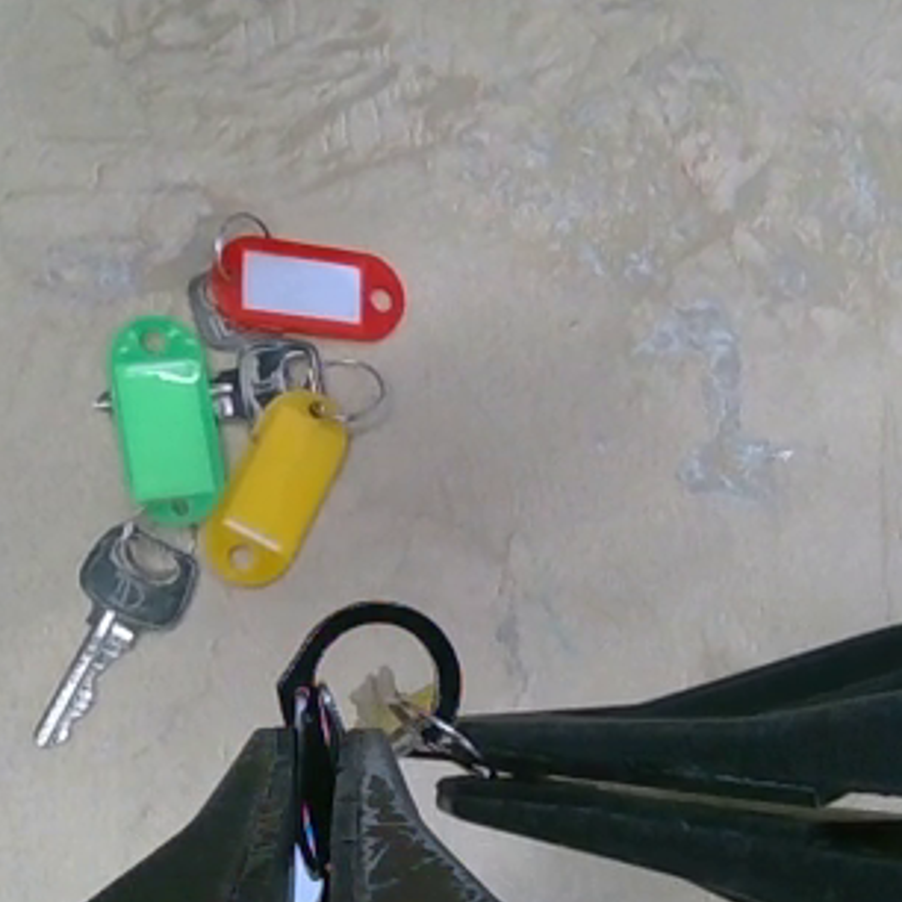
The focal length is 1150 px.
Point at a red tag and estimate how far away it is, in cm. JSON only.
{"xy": [284, 287], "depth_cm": 27.5}
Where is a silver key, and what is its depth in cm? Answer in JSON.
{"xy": [140, 582], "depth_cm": 26.1}
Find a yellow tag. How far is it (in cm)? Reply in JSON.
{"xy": [263, 514], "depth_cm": 26.8}
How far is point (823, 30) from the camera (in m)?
0.340
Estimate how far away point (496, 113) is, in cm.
30.3
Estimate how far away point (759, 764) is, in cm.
12.9
